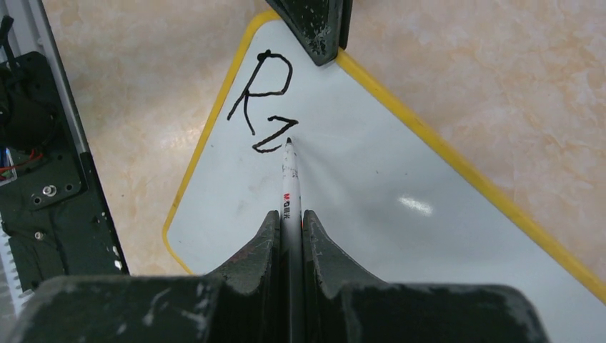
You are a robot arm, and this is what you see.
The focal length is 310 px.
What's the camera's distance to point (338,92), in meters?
0.161
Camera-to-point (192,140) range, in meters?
0.382
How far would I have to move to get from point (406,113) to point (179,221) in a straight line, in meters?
0.232
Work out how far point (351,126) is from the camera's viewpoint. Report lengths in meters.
0.165
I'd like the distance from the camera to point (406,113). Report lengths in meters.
0.148
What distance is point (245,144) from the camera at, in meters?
0.211
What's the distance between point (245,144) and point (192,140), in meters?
0.199
